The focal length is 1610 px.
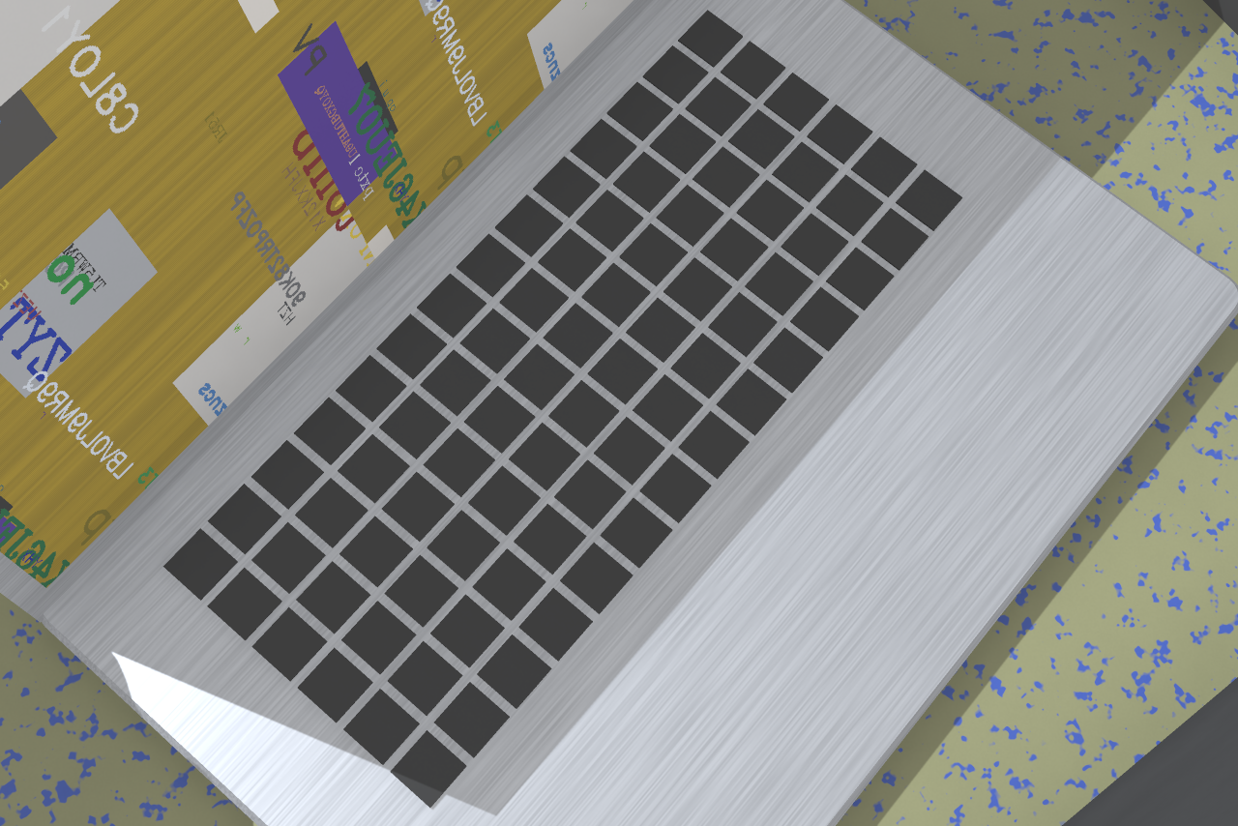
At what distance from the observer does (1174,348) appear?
1.721ft

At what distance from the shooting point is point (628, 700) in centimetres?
48.4

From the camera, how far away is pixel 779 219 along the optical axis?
0.536 meters

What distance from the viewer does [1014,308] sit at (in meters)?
0.528

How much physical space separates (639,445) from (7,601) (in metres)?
0.203

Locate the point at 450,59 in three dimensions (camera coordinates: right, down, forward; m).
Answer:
(-0.052, -0.109, 0.494)

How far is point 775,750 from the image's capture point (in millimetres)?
480

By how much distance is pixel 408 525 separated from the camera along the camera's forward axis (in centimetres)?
49.9

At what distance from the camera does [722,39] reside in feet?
1.833

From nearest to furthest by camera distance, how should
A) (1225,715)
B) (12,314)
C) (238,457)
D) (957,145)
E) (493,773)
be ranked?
(12,314) < (1225,715) < (493,773) < (238,457) < (957,145)

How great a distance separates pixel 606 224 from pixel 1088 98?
180 mm

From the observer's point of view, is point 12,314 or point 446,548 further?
point 446,548

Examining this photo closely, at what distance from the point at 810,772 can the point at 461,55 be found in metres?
0.242

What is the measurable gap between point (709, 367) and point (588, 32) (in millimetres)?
123

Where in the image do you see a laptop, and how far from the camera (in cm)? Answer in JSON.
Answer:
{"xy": [545, 392], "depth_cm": 51.5}

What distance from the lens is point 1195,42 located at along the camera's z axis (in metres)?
0.577

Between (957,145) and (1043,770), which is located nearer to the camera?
(1043,770)

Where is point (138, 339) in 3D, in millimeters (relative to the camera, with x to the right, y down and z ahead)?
(-136, -21, 455)
